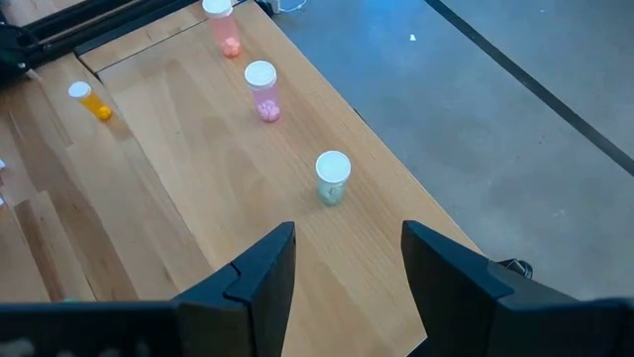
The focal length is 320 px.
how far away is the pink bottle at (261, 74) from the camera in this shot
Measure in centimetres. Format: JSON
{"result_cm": 27}
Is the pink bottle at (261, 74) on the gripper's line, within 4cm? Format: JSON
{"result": false}
